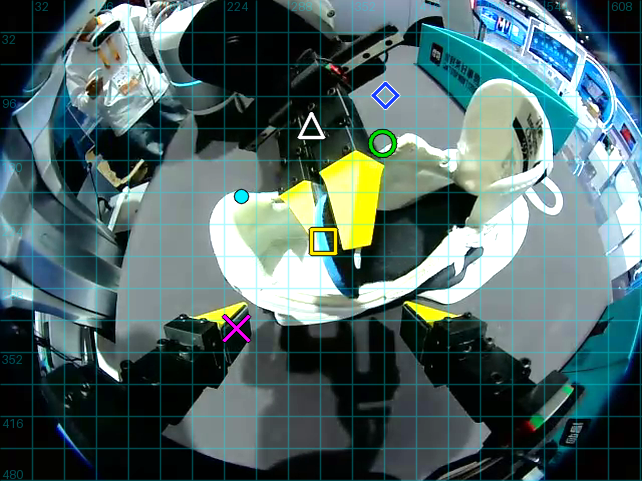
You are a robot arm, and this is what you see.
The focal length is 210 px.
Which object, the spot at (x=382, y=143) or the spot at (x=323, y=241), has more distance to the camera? The spot at (x=382, y=143)
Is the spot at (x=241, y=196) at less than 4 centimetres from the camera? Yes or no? No
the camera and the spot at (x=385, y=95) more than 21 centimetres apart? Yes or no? Yes
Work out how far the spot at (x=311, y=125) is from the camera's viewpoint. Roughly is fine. 10 centimetres
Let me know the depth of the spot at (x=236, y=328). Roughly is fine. 9 centimetres
